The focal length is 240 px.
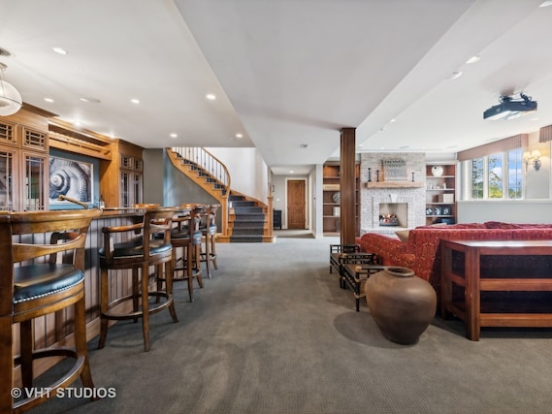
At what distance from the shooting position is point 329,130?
400 centimetres

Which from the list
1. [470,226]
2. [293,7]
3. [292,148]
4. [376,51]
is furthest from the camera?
[292,148]

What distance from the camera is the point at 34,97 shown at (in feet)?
12.4

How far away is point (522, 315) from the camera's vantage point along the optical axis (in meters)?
1.90

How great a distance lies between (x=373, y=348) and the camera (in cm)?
178

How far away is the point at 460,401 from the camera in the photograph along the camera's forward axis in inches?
49.8

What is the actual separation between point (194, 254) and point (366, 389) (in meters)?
2.71

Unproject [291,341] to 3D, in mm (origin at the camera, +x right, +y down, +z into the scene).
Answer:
(130, 1058, 1911)

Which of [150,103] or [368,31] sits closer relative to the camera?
[368,31]

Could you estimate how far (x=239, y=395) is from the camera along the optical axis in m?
1.39

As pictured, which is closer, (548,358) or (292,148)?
(548,358)

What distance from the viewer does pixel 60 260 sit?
1774mm

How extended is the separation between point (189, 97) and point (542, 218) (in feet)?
25.1

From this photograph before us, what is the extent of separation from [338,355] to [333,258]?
1.90 m

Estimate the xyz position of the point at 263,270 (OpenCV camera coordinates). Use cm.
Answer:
(-19, 104, 404)

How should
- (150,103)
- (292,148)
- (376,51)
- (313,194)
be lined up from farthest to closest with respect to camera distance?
(313,194), (292,148), (150,103), (376,51)

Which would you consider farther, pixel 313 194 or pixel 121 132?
pixel 313 194

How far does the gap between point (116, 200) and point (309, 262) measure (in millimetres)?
4901

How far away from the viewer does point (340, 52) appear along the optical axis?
77.1 inches

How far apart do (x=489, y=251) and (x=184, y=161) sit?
8.00m

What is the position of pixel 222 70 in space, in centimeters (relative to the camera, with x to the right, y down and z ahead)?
(-48, -126, 227)

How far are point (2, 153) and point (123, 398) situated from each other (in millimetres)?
4445

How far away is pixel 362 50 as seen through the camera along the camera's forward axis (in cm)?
191
